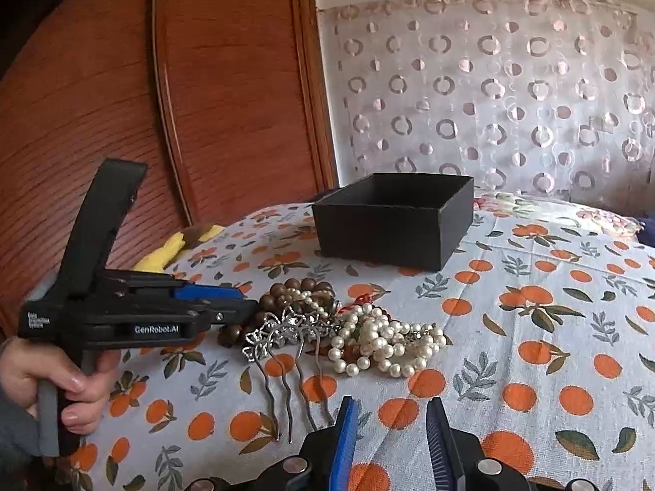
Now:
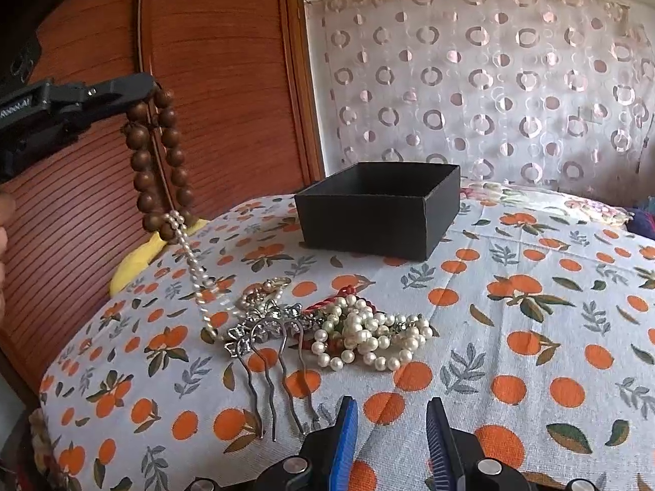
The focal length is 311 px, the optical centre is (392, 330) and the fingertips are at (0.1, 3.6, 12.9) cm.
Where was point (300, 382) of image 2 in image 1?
[316, 387]
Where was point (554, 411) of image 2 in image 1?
[563, 418]
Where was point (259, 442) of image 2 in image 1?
[275, 444]
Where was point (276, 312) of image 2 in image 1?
[293, 319]
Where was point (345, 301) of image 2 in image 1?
[361, 310]
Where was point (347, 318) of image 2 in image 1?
[363, 326]
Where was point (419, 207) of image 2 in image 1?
[434, 218]
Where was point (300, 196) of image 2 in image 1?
[317, 206]
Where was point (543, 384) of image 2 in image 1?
[552, 392]
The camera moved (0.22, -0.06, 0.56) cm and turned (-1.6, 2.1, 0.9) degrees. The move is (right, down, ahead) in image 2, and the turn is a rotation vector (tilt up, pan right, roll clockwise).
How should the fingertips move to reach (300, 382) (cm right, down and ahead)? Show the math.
Match in image 1: (316, 387)
Lens distortion: small
Without the rotation = (316, 387) rotated by (1.6, -2.1, -0.9) degrees = (305, 380)
Disparity in x = 305 − 300 = 5 px, too small to triangulate
Depth ≈ 17.1 cm
Right of the camera ≈ -5.2 cm
Down from the camera ≈ 3.0 cm
From the fingertips = (right, down, depth) − fingertips = (-5.2, 3.0, 17.1) − (0.1, 3.6, 12.9) = (-5.3, -0.6, 4.2) cm
Would the fingertips close on that exact spot? no
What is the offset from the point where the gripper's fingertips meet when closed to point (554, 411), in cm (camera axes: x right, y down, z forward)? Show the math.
Match in image 1: (563, 418)
Lens distortion: too large to triangulate
Depth ≈ 14.2 cm
Right of the camera ≈ 8.4 cm
Down from the camera ≈ 4.2 cm
From the fingertips = (right, down, depth) − fingertips = (8.4, 4.2, 14.2) − (0.1, 3.6, 12.9) = (8.3, 0.6, 1.3) cm
Would the fingertips close on that exact spot? no
